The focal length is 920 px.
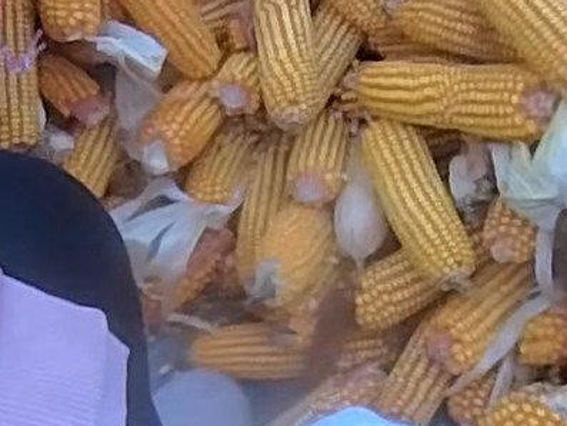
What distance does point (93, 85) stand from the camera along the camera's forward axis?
725 millimetres

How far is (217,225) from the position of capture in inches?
29.66

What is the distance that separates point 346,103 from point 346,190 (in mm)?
84

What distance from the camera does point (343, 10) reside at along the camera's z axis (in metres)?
0.706

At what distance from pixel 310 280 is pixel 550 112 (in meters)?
0.222

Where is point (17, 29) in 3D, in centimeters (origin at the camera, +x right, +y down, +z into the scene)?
(-19.6, -13.5, 66.4)

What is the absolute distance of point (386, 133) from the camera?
681 millimetres

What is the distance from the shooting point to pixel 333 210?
72.1cm

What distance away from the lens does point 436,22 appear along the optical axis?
0.650 meters

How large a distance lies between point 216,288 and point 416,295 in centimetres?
18.2

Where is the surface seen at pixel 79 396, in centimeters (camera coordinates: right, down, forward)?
(-6.6, 5.9, 30.2)

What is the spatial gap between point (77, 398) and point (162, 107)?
0.418 m

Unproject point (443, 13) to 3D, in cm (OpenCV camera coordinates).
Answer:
(11.3, -14.2, 64.3)

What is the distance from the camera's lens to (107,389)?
30.8 centimetres

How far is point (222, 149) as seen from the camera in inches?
30.41

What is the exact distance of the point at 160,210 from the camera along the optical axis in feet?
2.366

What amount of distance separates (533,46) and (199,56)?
0.259 m
